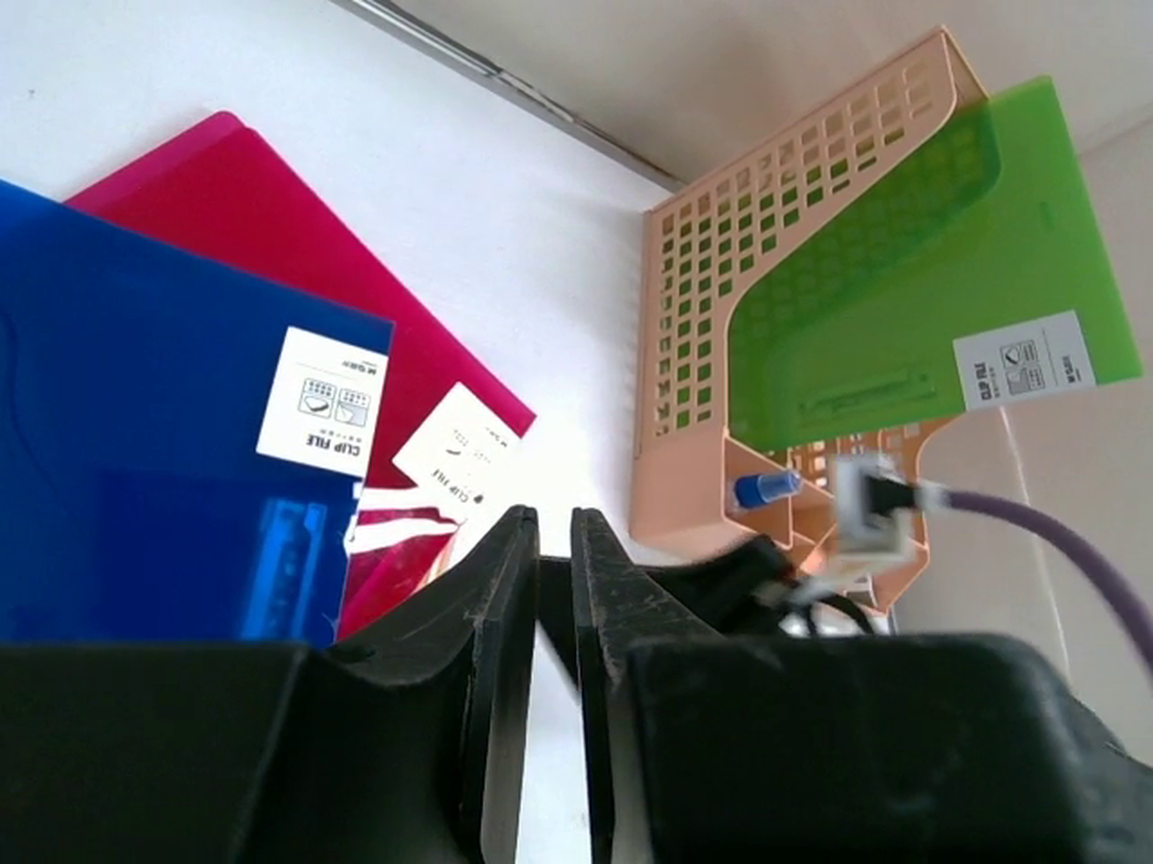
If this image were projected onto a thin translucent screen, which side of the red notebook would the green folder seem to be on, right or left, to someone standing beside the projector?
Right.

When passing the green folder over to the red notebook, does the object travel leftward in the photo?
Yes.

With pixel columns counted from the left edge, is the centre column minus the blue cover at column 150, row 526's column negative or positive?
Positive.

